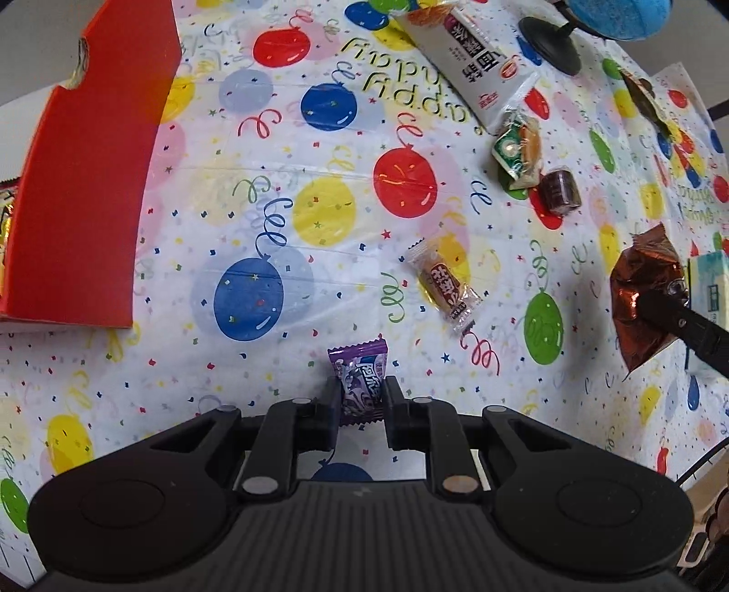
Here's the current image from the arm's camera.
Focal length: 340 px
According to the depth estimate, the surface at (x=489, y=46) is 18.6 cm from the camera.
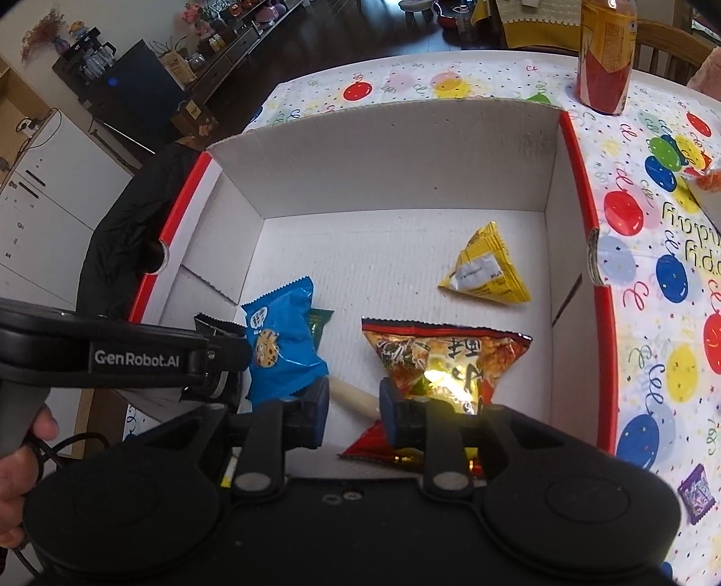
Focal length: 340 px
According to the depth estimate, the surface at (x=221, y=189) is 27.0 cm from the camera.
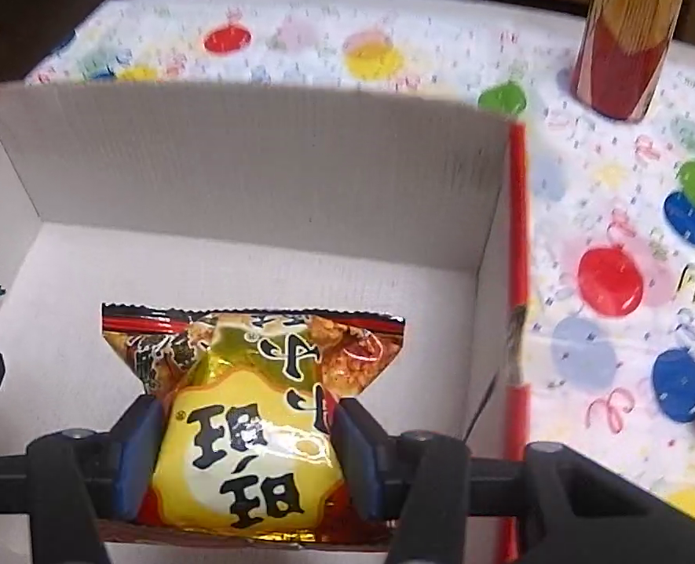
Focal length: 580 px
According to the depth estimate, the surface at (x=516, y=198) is 21.2 cm from the camera.
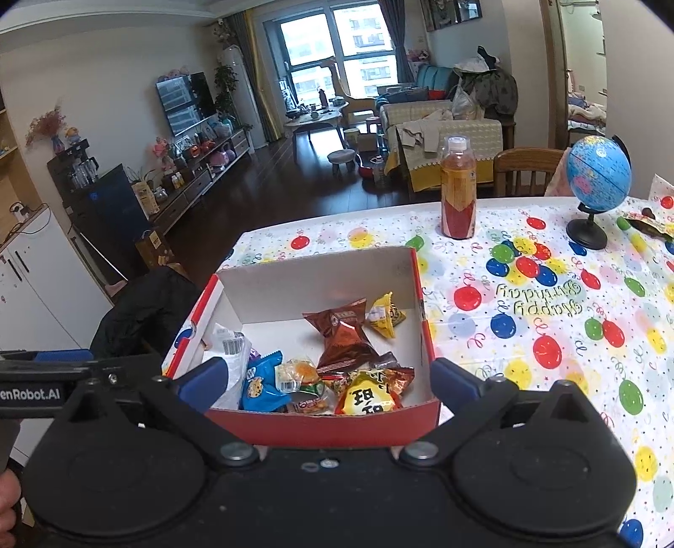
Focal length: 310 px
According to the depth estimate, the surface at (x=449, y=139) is 45.5 cm from the camera.
